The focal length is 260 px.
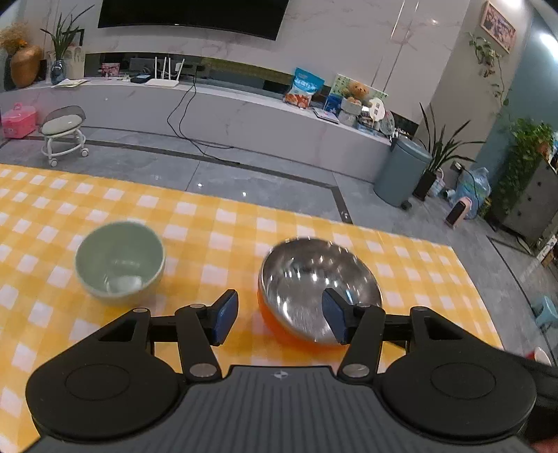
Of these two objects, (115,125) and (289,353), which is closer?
(289,353)

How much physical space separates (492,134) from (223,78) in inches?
87.44

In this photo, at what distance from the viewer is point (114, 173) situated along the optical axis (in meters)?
0.99

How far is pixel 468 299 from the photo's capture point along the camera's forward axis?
0.39m

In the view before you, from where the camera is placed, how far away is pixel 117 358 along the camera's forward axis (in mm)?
56

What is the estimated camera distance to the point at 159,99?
120.9cm

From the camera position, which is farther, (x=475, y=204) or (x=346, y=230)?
(x=475, y=204)

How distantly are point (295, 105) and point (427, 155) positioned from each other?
84.4cm

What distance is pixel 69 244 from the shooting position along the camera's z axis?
24.6 cm

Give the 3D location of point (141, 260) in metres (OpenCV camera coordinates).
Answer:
(-0.146, 0.029, 0.247)

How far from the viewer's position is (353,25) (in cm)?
115.4

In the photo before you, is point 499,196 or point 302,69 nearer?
point 302,69

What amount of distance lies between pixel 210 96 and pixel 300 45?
0.62m

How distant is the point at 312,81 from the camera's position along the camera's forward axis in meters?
1.39

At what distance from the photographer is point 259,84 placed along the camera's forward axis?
1436mm

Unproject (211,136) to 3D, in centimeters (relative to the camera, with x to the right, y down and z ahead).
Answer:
(-39.1, -55.2, 139.2)

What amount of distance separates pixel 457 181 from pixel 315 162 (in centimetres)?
140.6

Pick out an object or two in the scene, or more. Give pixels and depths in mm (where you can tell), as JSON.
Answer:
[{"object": "green bowl", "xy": [120, 263], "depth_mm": 241}, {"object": "orange bowl", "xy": [319, 286]}, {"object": "wheeled stool", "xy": [63, 132]}, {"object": "grey bin", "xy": [401, 171], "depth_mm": 1362}, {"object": "bench", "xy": [412, 279], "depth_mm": 383}, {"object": "low stone ledge", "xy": [244, 115], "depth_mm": 1326}]
